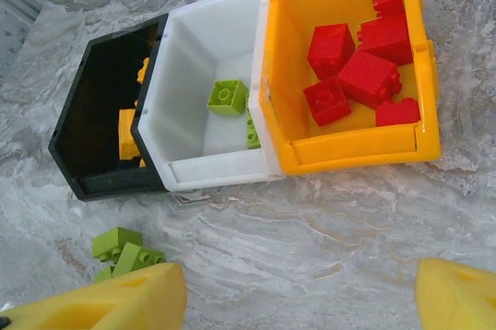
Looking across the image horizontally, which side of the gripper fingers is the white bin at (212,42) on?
Left
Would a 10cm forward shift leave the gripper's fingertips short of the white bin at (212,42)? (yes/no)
Yes
